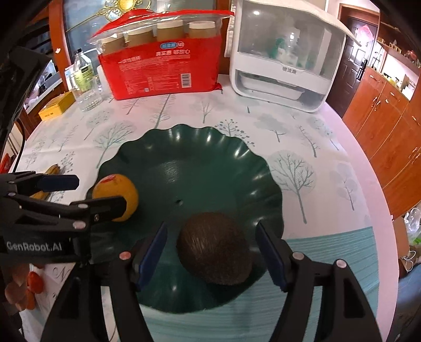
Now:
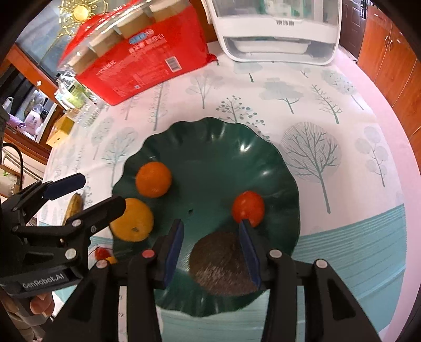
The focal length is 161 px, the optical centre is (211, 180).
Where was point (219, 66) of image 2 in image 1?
[222, 94]
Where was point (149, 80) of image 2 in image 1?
[159, 87]
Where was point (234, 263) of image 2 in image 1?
[229, 240]
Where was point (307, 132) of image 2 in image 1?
[289, 159]
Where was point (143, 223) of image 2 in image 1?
[129, 202]
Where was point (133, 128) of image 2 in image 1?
[132, 123]
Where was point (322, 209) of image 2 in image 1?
[299, 219]
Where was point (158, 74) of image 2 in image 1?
[169, 85]
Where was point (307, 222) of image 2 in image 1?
[286, 228]
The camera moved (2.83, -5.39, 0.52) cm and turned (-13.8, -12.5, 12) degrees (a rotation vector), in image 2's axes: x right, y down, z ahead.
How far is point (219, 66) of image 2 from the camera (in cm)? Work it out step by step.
In image 1: (222, 94)
Lens distortion: too large to triangulate
Depth ≈ 27.9 cm
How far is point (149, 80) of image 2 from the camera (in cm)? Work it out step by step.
In image 1: (159, 87)
Lens distortion: too large to triangulate
Depth ≈ 28.9 cm
